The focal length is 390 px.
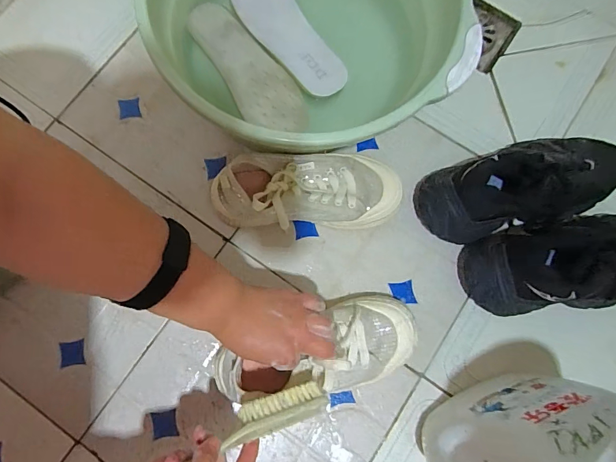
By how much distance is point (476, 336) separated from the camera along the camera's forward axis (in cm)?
52.8

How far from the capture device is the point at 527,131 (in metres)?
0.59

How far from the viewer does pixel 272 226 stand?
52.0cm

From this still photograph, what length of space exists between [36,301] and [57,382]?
104 mm

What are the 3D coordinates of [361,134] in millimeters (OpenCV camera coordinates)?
(52, -98, 402)

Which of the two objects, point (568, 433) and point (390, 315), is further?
point (390, 315)

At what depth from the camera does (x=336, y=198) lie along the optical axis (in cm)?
48.9

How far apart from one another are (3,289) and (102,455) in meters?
0.24

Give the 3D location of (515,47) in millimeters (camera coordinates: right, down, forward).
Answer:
(316, -283, 633)

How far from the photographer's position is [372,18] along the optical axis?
58.6 centimetres

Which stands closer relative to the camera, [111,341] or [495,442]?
[495,442]

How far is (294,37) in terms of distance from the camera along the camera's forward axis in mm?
505

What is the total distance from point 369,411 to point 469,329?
0.17m

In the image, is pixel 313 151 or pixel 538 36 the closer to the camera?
pixel 313 151

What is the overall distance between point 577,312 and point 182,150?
22.34 inches

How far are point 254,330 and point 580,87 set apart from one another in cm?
60.2

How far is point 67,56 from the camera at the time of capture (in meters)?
0.53

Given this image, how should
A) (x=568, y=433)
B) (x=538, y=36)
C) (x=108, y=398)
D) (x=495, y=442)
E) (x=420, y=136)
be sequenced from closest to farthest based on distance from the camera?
(x=568, y=433) < (x=495, y=442) < (x=108, y=398) < (x=420, y=136) < (x=538, y=36)

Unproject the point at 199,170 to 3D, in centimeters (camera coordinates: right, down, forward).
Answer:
(-15.2, -8.4, 52.6)

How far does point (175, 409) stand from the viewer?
1.506 feet

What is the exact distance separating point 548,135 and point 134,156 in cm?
58.3

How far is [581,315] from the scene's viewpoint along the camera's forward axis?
21.35 inches

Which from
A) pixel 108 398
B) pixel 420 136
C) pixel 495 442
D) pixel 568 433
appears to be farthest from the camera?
pixel 420 136
